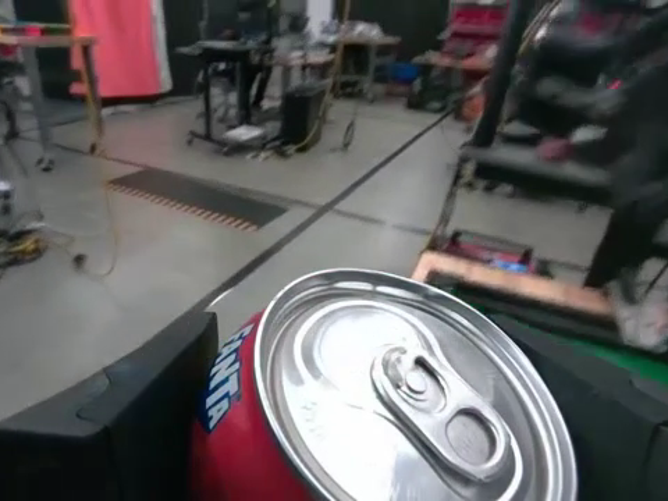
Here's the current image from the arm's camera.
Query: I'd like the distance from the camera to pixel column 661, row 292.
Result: Roughly 70.0 centimetres from the viewpoint.
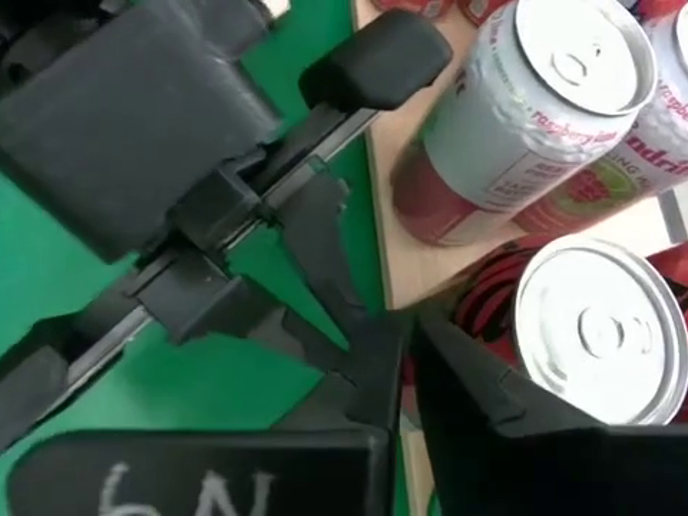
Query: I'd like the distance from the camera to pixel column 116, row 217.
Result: Roughly 8.6 centimetres from the viewpoint.
